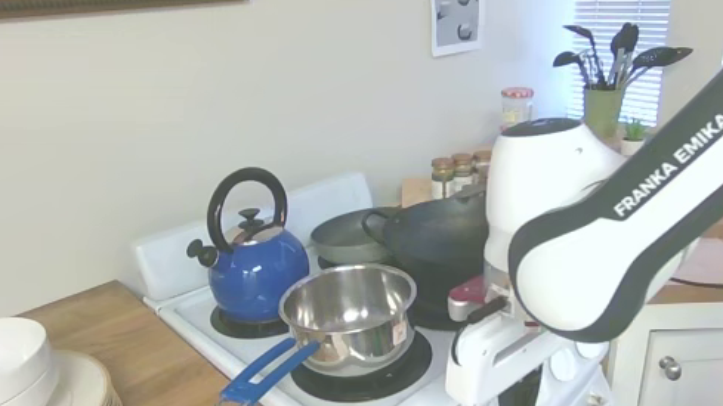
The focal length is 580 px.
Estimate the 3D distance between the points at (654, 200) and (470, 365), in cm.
23.7
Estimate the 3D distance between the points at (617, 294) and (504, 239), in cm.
15.6
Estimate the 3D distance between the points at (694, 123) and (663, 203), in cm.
4.9
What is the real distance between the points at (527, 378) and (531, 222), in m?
0.250
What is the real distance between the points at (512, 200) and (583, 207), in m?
0.121
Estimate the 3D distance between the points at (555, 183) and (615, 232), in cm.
12.2
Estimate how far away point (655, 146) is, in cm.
34.2
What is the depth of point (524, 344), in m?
0.561
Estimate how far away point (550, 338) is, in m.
0.591
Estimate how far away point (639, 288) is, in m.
0.368
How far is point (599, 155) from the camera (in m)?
0.465
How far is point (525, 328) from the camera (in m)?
0.553
